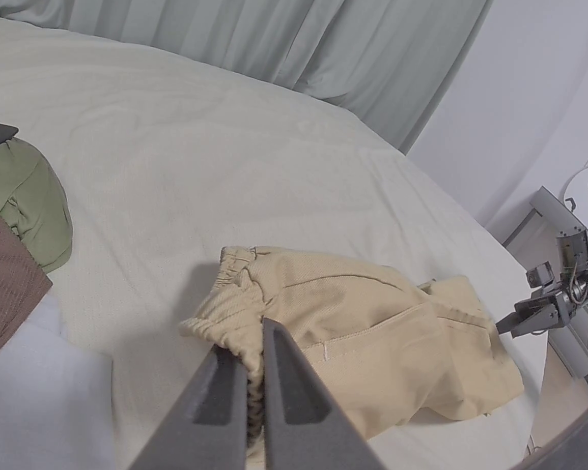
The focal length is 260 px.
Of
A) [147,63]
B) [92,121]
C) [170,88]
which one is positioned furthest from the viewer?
[147,63]

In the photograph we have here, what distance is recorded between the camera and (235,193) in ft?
1.195

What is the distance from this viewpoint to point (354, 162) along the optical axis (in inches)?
29.03

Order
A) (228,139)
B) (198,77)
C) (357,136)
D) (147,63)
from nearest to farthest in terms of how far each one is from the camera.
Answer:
(228,139) → (147,63) → (198,77) → (357,136)

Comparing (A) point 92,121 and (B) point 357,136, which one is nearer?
(A) point 92,121

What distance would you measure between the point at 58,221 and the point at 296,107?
3.076 feet

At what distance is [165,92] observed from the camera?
1.642 ft

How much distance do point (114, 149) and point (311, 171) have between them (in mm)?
377

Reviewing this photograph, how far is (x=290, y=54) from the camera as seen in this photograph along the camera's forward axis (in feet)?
3.592

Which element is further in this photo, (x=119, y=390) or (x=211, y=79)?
(x=211, y=79)

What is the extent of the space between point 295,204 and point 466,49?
84.17 inches

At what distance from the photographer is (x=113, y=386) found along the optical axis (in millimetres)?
147

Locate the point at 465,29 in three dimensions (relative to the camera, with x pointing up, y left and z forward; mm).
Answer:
(1366, -1299, 1380)

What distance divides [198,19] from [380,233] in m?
1.049

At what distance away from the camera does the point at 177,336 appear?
0.645 ft

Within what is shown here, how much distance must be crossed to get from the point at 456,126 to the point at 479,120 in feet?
0.589

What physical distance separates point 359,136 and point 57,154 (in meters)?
1.064

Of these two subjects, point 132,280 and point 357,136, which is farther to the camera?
point 357,136

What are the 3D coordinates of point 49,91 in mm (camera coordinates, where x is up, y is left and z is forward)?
(235, 420, 288)

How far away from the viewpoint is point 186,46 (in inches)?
33.54

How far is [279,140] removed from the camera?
1.940 feet

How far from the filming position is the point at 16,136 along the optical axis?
0.670 ft

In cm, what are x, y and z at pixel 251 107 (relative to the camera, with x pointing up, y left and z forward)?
(37.0, 11.6, 70.1)
